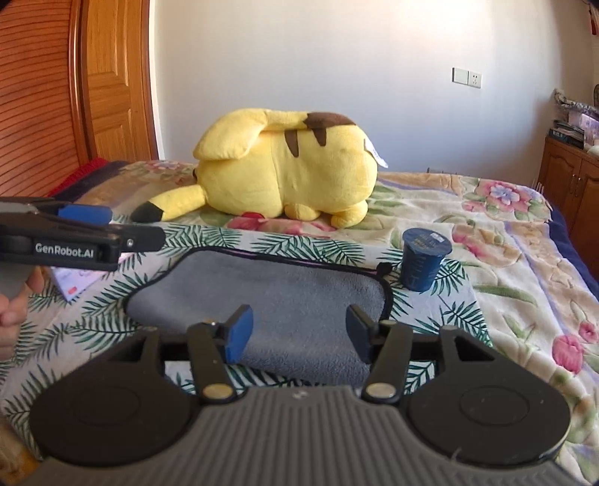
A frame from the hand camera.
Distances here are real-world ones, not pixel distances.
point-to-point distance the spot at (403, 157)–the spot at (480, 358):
1.52 metres.
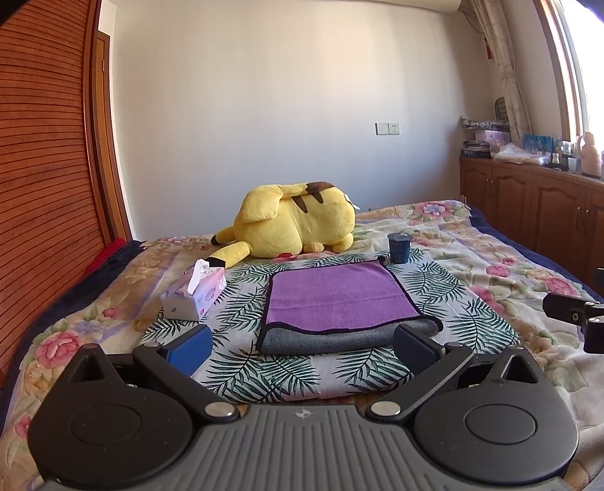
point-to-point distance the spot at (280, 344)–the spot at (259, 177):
1.56 metres.
